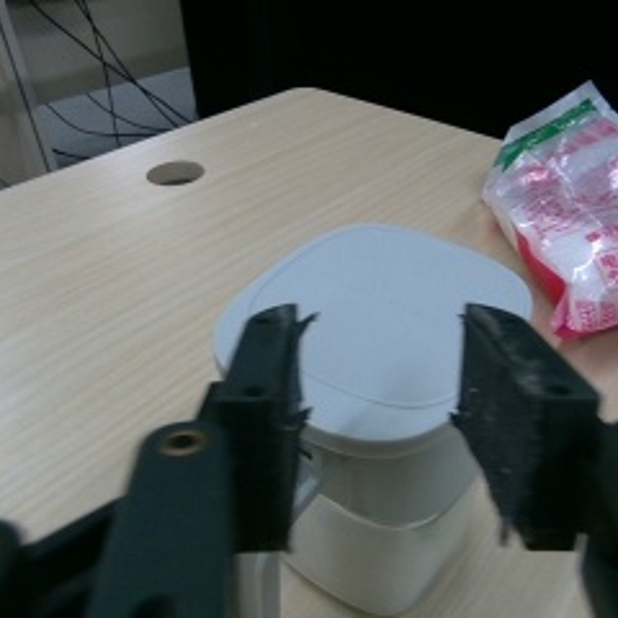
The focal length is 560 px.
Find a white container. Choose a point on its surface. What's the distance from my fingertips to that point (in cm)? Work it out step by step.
Where the fingertips would meet: at (388, 341), depth ≈ 11.2 cm
White container: at (387, 281), depth ≈ 16.5 cm
Ahead = object depth - fingertip depth = 16.5 - 11.2 = 5.3 cm
Right of the fingertips ≈ 0.5 cm
Down from the fingertips ≈ -1.4 cm
Straight-line distance = sqrt(ahead^2 + right^2 + down^2) = sqrt(5.3^2 + 0.5^2 + (-1.4)^2) = 5.5 cm
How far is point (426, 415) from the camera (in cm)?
13.4
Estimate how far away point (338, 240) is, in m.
0.178
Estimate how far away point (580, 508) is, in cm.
7.4
